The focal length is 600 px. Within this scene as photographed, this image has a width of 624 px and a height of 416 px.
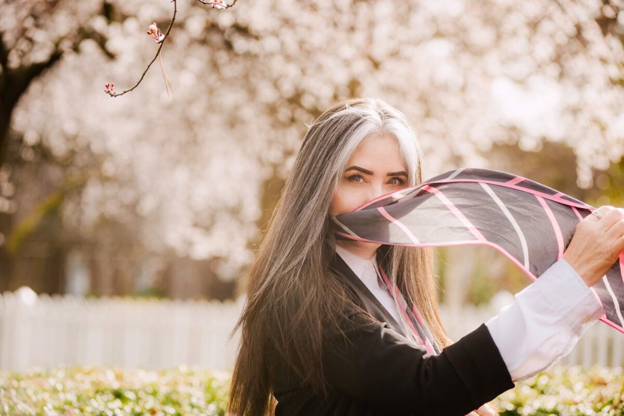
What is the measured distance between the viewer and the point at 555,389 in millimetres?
4301

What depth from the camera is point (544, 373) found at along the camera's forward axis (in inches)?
215

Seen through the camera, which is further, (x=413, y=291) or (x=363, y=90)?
(x=363, y=90)

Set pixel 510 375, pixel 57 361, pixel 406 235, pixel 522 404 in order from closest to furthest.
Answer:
pixel 510 375 → pixel 406 235 → pixel 522 404 → pixel 57 361

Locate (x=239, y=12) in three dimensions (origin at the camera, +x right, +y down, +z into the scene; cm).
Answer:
(-88, -238, 735)

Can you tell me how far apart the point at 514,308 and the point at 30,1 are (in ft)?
20.8

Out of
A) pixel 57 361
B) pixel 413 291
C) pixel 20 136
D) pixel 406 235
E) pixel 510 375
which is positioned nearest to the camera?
pixel 510 375

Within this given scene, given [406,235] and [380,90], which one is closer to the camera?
[406,235]

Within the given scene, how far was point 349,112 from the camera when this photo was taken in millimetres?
2051

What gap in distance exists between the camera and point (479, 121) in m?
8.89

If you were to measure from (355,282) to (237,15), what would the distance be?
6139mm

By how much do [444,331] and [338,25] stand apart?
5918 mm

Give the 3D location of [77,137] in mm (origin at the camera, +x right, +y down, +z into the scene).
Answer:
(-5010, -1498, 12875)

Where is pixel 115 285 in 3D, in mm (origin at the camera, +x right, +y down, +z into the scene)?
(-8240, 3274, 25328)

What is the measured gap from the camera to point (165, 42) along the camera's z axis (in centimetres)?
795

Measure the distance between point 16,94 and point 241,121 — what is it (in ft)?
10.4

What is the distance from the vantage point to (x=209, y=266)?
997 inches

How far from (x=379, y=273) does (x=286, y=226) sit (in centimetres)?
44

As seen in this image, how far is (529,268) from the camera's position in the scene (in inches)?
65.6

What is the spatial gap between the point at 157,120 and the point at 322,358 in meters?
9.36

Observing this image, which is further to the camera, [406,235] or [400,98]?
[400,98]

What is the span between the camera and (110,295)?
955 inches

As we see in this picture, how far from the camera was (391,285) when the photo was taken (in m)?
2.23
